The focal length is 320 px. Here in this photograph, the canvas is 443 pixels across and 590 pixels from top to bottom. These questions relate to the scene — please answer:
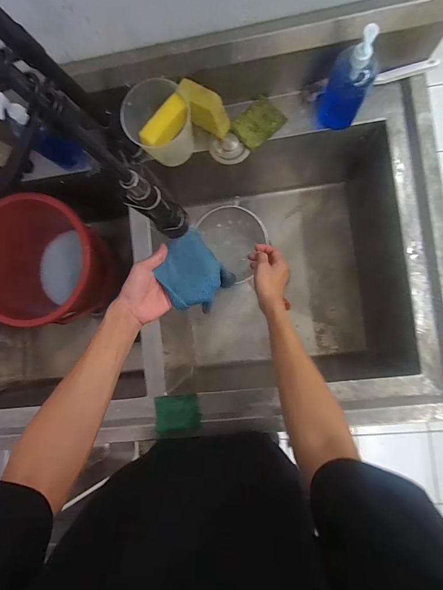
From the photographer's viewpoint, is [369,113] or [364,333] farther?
[364,333]

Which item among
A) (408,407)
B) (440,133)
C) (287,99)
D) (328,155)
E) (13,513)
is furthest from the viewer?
(440,133)

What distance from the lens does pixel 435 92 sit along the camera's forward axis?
151.3cm

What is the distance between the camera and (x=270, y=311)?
0.566 meters

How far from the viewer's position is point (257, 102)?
66.5 centimetres

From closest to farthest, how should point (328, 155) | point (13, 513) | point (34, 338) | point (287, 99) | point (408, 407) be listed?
point (13, 513), point (408, 407), point (287, 99), point (328, 155), point (34, 338)

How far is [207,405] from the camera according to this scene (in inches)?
25.65

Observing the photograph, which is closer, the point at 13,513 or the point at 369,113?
the point at 13,513

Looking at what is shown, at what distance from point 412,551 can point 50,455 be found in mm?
426

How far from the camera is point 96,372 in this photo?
43.7 cm

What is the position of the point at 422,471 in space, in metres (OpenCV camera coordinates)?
(0.868, 0.764, 1.398)

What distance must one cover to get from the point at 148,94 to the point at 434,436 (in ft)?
5.434

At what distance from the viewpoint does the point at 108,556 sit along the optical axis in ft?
1.306

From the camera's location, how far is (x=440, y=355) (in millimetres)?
602

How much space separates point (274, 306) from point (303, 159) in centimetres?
52.0

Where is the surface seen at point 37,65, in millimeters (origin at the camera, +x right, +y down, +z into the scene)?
(-237, -297, 418)

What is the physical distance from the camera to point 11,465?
0.361 metres

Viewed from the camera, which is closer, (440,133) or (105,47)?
(105,47)

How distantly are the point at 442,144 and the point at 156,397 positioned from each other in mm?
1732

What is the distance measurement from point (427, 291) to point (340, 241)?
1.142ft

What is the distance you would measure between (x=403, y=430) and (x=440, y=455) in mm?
186

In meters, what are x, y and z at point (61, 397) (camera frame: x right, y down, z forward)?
(-0.203, 0.130, 0.409)

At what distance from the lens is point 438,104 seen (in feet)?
4.942
